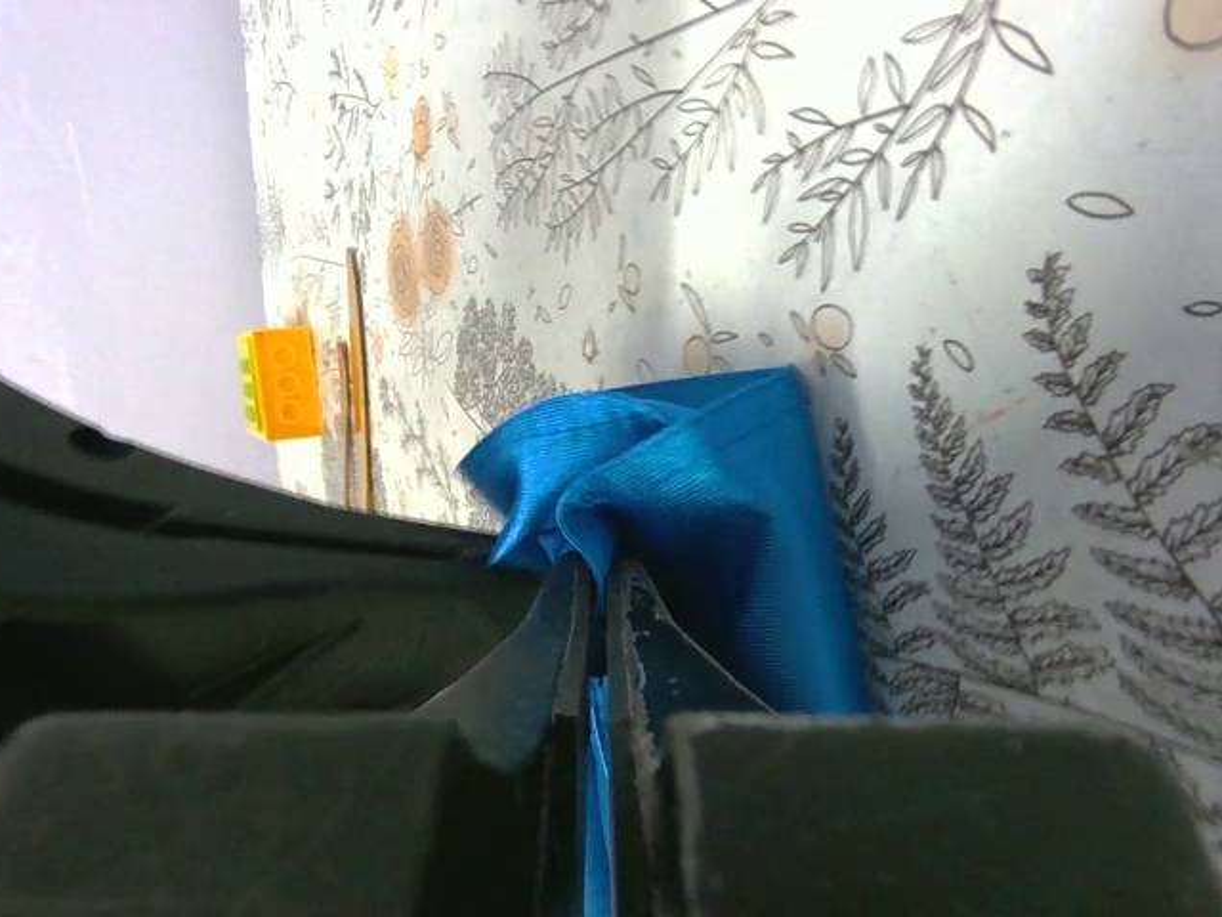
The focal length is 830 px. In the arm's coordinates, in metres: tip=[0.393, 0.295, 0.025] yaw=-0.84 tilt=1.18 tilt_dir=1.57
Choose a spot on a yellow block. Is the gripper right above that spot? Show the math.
Yellow block: at (273, 348)
Where the gripper would land: (601, 569)
Gap right in the image: about -0.381 m
Gap up in the image: about 0.020 m
Image right, in the arm's axes = (cos(yaw), sin(yaw)) = (cos(-0.84), sin(-0.84)) = (0.667, -0.745)
Image up, in the arm's axes = (-sin(yaw), cos(yaw)) = (0.745, 0.667)
Move = gap right * image right + gap up * image up = -0.381 * (0.667, -0.745) + 0.020 * (0.745, 0.667) = (-0.239, 0.297) m
Goal = tip + move = (0.393, 0.295) + (-0.239, 0.297) = (0.154, 0.592) m
Length of the move = sqrt((-0.239)^2 + 0.297^2) = 0.381 m
Lined up (within 0.02 m)? 0.381 >= 0.02, so no
